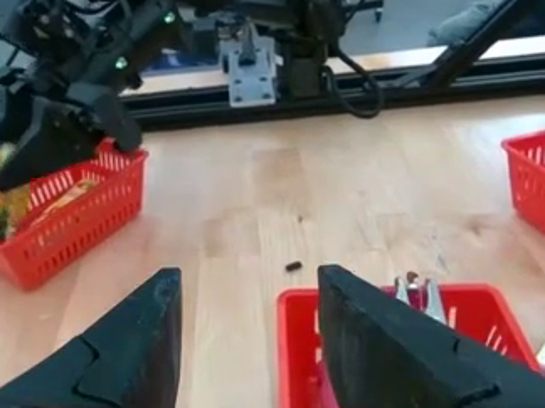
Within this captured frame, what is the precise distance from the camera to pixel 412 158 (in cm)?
52.7

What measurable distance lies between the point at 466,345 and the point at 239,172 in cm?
45.5

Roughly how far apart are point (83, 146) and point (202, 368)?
17.7cm

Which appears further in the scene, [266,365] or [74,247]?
[74,247]

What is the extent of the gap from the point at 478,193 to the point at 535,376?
429 millimetres

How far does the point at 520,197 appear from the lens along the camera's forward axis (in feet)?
1.43

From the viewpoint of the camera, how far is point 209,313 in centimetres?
37.3

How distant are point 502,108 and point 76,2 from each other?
440 mm

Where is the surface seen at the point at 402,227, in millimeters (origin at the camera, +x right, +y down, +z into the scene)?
(99, 18, 443)

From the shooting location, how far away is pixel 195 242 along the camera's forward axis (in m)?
0.44

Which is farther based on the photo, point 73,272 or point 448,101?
point 448,101

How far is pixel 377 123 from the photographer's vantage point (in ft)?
1.94

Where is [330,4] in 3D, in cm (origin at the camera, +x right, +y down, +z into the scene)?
(5.7, -20.4, 56.2)

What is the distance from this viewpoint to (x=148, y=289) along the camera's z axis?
0.09 metres

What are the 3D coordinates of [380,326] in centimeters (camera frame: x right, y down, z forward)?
(1.5, 1.8, 8.1)

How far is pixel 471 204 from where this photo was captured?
0.46 metres

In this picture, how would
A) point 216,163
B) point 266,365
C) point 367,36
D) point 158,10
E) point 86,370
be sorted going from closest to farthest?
1. point 86,370
2. point 266,365
3. point 158,10
4. point 216,163
5. point 367,36

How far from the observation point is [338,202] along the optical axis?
47.6 centimetres

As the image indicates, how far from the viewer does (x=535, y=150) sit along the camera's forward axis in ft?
1.43

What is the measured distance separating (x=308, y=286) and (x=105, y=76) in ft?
0.69

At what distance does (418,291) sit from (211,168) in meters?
0.29

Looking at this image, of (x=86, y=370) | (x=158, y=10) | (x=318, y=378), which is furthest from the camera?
(x=158, y=10)

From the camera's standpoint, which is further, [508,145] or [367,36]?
[367,36]
